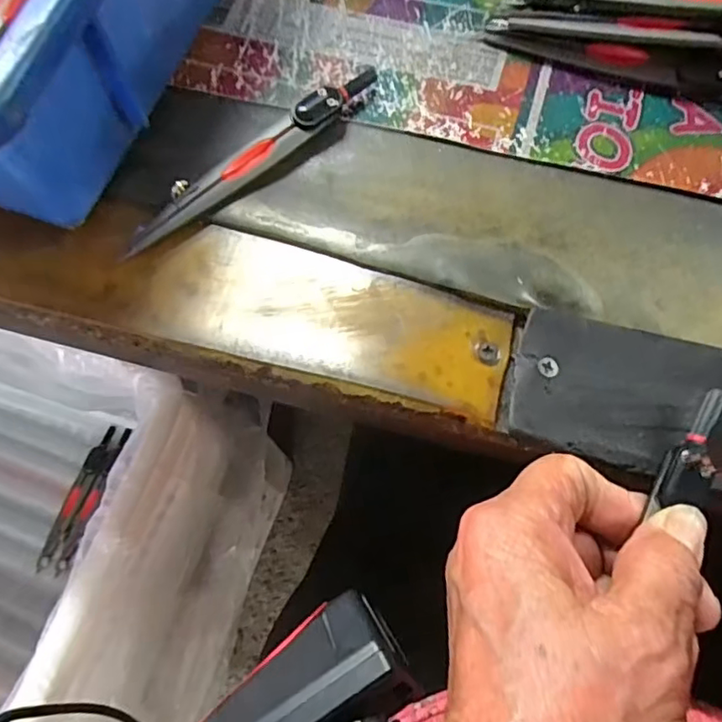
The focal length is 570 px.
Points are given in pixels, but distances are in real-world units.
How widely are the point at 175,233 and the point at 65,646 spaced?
0.22 meters

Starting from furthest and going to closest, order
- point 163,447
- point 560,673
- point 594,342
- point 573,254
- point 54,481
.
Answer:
point 54,481
point 163,447
point 573,254
point 594,342
point 560,673

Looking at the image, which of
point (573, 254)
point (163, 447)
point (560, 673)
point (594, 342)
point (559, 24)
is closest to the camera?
point (560, 673)

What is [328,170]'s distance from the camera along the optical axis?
0.24m

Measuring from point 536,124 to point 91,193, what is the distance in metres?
0.19

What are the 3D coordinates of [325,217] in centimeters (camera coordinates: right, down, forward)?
(-1.4, -5.8, 23.2)

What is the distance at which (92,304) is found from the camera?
0.22m

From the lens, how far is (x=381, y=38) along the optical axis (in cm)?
26.6

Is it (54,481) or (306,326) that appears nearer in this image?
(306,326)

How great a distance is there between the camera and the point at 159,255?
0.23 meters

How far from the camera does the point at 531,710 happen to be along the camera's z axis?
0.13m

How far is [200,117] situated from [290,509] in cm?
66.0

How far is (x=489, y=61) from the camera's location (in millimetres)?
261

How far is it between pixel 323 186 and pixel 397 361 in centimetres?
8.3

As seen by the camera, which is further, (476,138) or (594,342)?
(476,138)

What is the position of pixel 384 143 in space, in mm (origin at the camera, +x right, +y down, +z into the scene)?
(10, -93, 247)

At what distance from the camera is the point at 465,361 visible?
8.40 inches

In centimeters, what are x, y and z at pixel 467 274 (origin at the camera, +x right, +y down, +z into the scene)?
(4.0, -3.3, 21.8)

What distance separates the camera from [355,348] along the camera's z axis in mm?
211

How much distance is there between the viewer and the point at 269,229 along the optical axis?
0.751 ft

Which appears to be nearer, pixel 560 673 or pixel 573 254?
pixel 560 673

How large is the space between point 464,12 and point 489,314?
0.510 ft

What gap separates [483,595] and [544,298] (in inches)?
4.51
